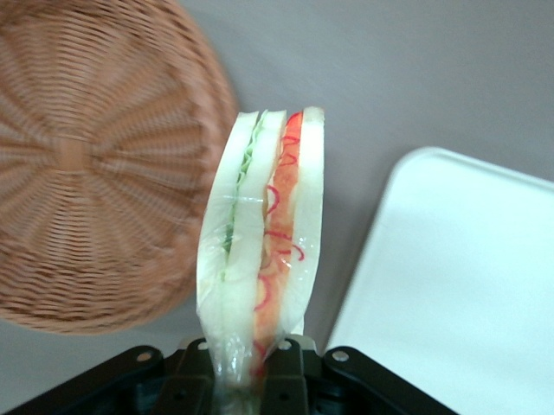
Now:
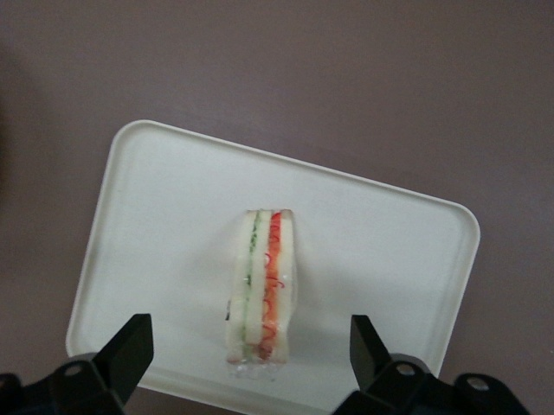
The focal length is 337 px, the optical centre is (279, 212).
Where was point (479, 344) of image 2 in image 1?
out of view
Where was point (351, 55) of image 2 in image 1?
out of view
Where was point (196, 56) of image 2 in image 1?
[504, 68]
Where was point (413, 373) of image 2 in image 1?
on the gripper
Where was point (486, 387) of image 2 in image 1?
on the gripper
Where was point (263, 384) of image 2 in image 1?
out of view
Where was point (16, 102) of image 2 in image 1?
hidden
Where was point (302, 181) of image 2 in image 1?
out of view
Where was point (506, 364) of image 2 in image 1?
out of view
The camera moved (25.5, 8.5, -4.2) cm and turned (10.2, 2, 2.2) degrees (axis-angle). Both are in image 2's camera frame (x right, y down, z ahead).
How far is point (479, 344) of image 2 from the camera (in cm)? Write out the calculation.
Same point in image 1: out of view, so can't triangulate
Estimated depth ≈ 35.4 cm
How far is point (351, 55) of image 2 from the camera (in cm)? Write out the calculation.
Same point in image 1: out of view, so can't triangulate
Estimated depth ≈ 34.0 cm
